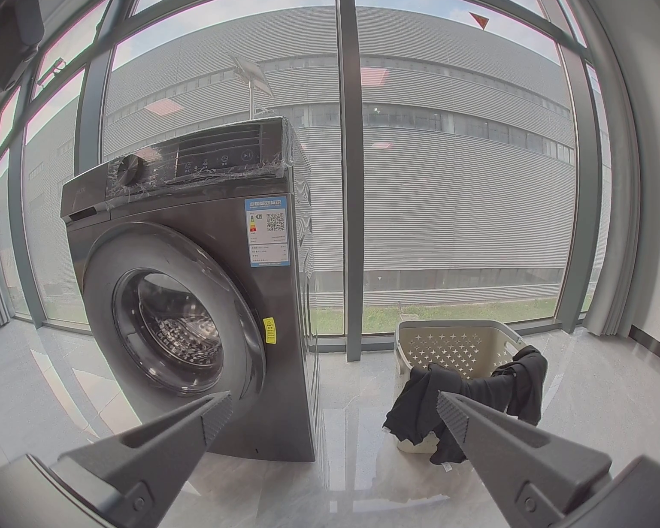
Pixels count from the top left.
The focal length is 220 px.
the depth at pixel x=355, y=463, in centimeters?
Approximately 49.6cm.
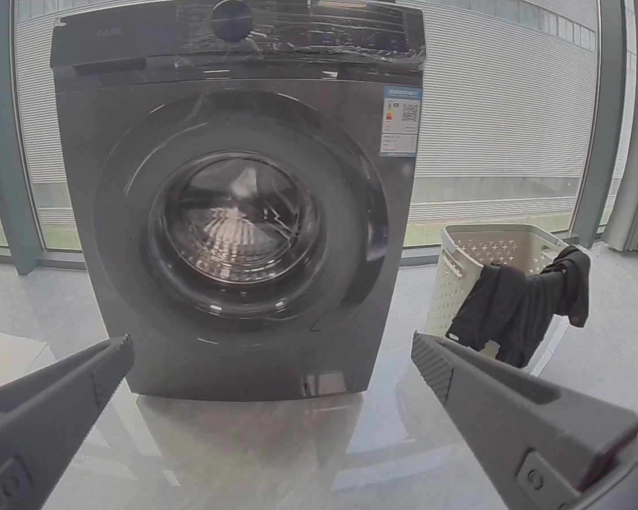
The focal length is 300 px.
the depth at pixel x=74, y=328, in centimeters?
Approximately 77.3cm.
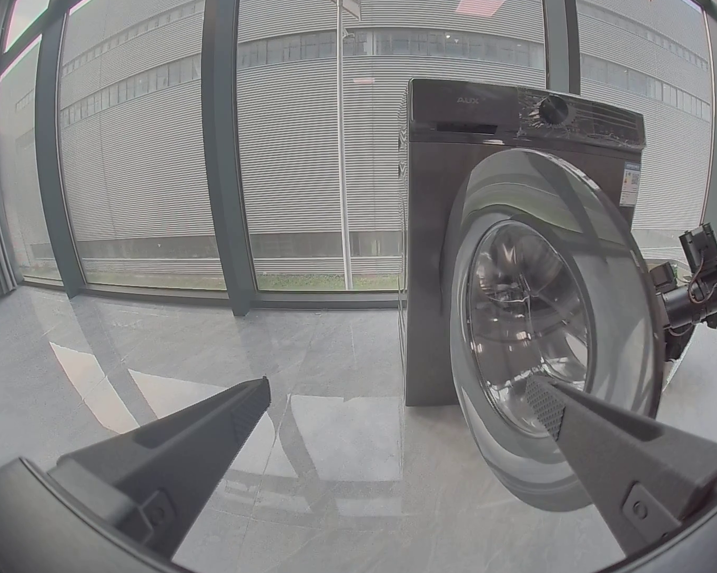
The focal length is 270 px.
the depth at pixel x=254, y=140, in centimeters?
Approximately 106.5cm.
